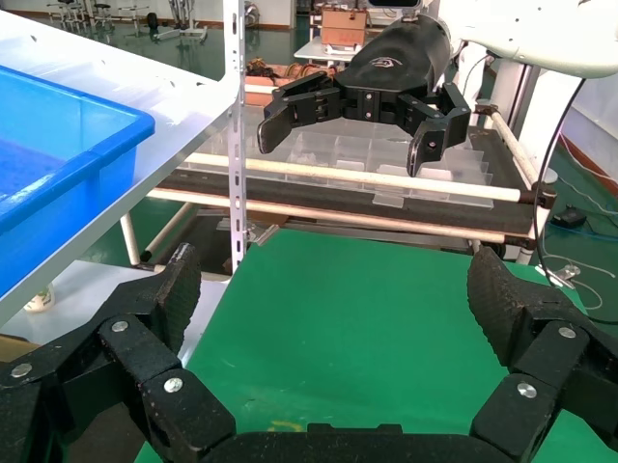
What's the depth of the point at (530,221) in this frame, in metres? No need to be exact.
That's 0.98 metres.
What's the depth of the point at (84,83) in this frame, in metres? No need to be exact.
That's 0.44 metres.
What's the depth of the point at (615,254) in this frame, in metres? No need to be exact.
That's 2.27 metres.
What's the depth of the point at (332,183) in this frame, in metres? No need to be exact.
That's 1.15 metres.
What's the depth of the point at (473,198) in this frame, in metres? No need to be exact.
That's 1.04 metres.
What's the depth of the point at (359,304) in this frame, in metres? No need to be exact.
That's 0.68 metres.
